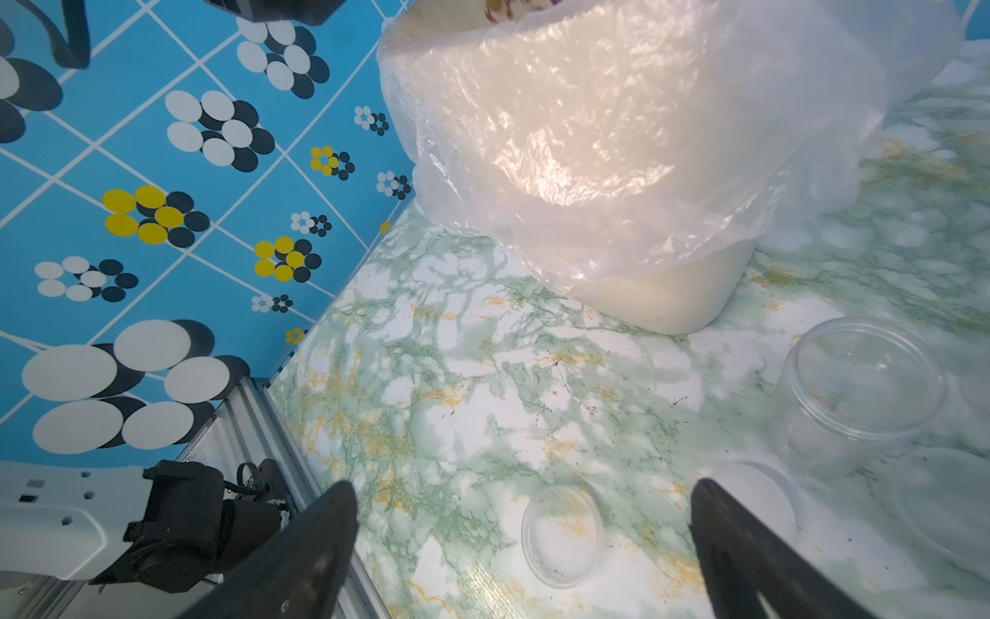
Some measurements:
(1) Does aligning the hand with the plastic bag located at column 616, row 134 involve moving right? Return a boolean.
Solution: true
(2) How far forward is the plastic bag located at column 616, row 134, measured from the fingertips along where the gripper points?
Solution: It's 7.4 cm.
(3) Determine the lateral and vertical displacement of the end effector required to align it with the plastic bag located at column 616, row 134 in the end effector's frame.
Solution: Move 3.5 cm right and 8.3 cm up.
